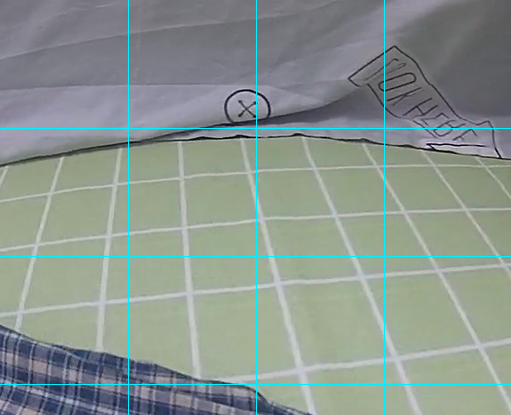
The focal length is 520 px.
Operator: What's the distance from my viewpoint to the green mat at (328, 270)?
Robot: It's 231 millimeters away.
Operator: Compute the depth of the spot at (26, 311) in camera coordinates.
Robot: Roughly 210 millimeters.
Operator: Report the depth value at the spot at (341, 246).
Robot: 246 millimeters or so.
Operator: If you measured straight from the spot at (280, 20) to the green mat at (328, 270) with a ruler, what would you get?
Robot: Straight line: 165 millimeters.
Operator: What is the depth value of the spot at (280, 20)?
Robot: Around 309 millimeters.
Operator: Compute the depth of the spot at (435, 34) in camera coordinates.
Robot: I'd say 300 millimeters.
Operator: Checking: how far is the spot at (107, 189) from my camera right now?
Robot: Maybe 285 millimeters.
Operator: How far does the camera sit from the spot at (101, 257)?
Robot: The depth is 238 millimeters.
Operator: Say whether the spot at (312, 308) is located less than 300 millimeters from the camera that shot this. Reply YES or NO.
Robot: YES
